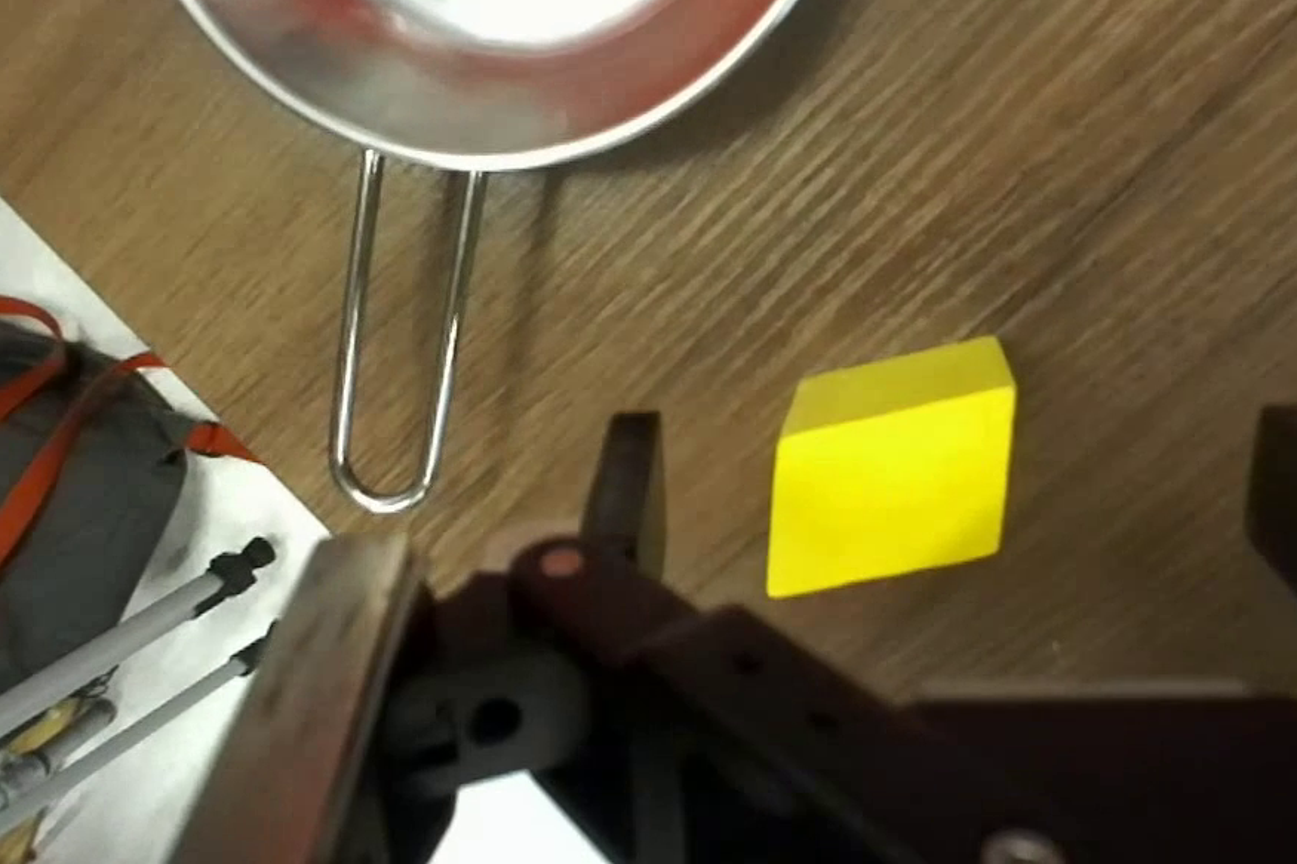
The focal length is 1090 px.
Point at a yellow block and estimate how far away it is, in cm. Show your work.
Position in the image: (896, 432)
Edge pixels: (774, 489), (1009, 442)
Size in the image = sqrt((1009 - 774)^2 + (489 - 442)^2) = 240 px
Actual size: about 4.1 cm
Depth = focal length * actual size / size in the image = 1090 * 4.1 / 240 = 18.6 cm
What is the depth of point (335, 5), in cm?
21.2
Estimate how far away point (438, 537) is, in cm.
24.0
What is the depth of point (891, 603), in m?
0.227
